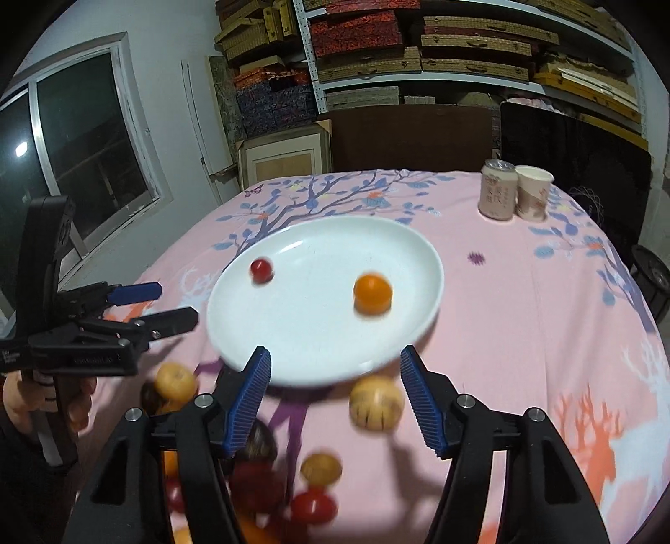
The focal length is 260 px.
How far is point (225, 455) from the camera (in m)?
0.059
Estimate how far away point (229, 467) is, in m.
0.132
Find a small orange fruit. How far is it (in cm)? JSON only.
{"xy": [372, 293], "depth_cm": 23.5}
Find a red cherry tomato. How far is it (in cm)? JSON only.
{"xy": [261, 270], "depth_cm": 30.9}
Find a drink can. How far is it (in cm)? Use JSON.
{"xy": [497, 190], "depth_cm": 32.7}
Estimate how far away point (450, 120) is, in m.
0.949
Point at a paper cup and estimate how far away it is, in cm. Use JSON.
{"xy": [533, 192], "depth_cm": 30.5}
